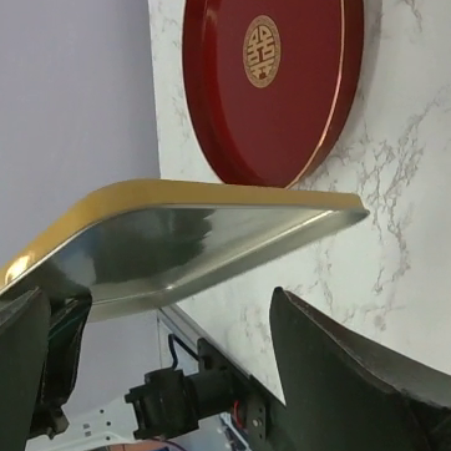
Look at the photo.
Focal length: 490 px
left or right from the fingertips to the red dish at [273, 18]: Right
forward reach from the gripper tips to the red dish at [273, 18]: 38 cm
